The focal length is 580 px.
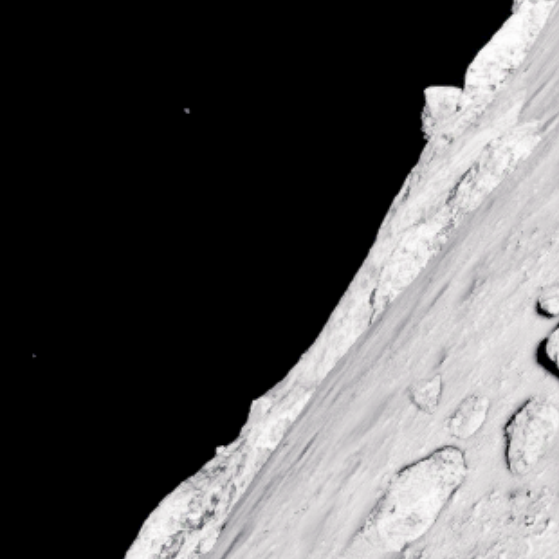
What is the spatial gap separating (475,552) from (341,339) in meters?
10.2

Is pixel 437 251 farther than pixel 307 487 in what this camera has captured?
Yes

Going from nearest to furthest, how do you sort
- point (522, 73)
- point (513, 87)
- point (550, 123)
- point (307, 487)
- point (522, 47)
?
point (307, 487), point (550, 123), point (513, 87), point (522, 73), point (522, 47)

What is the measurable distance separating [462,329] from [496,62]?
17289mm

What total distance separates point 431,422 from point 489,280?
247cm

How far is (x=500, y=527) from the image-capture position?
185 inches

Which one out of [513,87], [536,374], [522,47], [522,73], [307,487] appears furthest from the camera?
[522,47]

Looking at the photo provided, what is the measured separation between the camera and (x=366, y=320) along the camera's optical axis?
1409cm

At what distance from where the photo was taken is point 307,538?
7821mm

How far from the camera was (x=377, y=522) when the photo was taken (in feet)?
18.5

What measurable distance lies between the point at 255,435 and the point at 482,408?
11.3m

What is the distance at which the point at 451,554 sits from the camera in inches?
196

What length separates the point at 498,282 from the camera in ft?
25.4

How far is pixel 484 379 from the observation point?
6400 millimetres

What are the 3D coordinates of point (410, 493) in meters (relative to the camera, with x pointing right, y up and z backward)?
(1.29, -2.05, -5.51)

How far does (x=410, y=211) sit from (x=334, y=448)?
25.5ft

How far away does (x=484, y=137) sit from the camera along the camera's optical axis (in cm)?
1481

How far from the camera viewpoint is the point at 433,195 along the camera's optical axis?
14389mm

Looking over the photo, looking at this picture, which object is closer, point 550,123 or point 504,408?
point 504,408

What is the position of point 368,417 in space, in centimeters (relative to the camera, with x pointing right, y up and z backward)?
(141, -206, -867)

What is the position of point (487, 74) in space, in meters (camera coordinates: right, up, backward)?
(8.25, 8.06, -21.31)

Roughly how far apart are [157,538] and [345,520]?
445 inches

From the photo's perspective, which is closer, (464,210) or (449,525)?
(449,525)
